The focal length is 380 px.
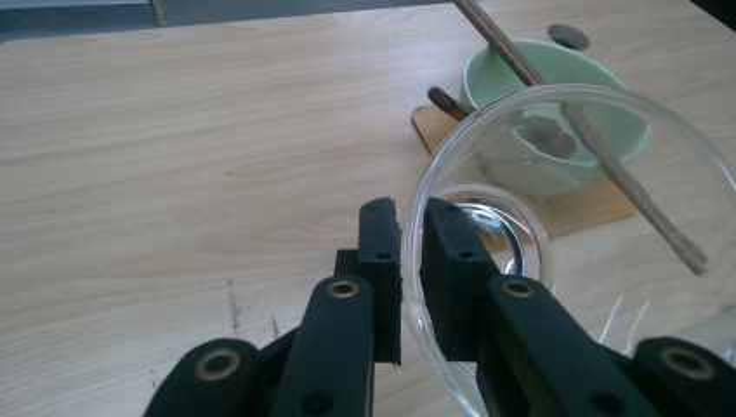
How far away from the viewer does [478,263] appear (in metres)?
0.076

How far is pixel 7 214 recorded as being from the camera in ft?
0.746

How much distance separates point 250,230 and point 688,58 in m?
0.513

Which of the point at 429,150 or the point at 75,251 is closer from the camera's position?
the point at 75,251

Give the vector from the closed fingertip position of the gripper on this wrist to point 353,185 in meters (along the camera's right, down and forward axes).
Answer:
(-0.021, -0.024, 0.158)

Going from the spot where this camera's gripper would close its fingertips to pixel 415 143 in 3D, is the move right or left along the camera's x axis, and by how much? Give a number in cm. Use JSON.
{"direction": "right", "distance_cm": 2.8}

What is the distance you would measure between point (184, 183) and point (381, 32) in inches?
9.67

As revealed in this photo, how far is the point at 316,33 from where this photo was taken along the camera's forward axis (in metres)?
0.365

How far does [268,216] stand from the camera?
249 mm

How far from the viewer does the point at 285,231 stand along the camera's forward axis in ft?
0.802

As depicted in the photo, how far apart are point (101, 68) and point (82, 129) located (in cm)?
6.8

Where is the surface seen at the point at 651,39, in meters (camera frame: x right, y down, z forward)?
(0.335, -0.200, 0.442)

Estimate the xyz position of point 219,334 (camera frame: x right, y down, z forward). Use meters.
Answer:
(-0.082, 0.069, 0.205)

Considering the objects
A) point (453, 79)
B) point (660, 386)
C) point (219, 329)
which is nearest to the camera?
point (660, 386)

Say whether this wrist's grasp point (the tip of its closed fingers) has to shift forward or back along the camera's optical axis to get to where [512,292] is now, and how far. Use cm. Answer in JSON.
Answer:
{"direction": "back", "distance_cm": 4.2}

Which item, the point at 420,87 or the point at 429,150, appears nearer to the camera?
the point at 429,150

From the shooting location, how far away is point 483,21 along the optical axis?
265 mm

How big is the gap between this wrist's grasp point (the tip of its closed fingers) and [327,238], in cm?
13.7

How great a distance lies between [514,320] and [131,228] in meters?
0.242

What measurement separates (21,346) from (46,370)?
0.020 m

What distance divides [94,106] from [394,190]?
0.234 m

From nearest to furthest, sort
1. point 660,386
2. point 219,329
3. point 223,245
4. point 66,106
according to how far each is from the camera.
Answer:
point 660,386
point 219,329
point 223,245
point 66,106

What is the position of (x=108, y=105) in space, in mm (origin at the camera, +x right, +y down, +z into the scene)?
(-198, -78, 284)

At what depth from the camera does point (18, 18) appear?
1.141 m

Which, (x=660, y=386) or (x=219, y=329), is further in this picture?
(x=219, y=329)

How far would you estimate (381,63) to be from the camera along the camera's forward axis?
35.2 centimetres

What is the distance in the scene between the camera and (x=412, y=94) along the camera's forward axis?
33.3 cm
